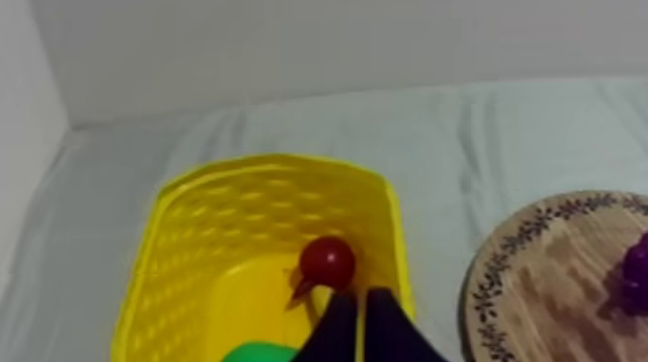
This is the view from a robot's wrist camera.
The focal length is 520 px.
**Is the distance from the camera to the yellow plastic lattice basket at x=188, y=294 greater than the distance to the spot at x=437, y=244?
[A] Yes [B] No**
B

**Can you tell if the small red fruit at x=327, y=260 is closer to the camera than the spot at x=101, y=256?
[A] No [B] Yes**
B

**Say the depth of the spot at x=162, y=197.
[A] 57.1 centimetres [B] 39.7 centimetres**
B

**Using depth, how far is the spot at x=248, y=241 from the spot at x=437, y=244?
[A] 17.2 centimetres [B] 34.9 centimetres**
A

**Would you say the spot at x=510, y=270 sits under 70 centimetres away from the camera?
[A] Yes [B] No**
A

